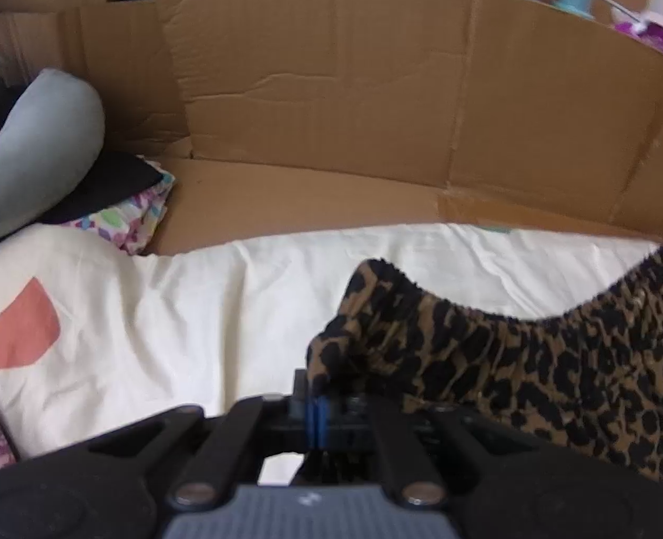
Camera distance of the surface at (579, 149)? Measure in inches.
Maybe 12.5 inches.
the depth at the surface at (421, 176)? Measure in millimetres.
That's 396 millimetres.
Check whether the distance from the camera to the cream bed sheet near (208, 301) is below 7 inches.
No.
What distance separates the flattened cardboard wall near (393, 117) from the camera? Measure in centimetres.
The flattened cardboard wall near (393, 117) sits about 35.6 centimetres away.
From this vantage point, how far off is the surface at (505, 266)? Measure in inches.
I'd estimate 12.0 inches.
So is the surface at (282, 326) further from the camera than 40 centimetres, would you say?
No.
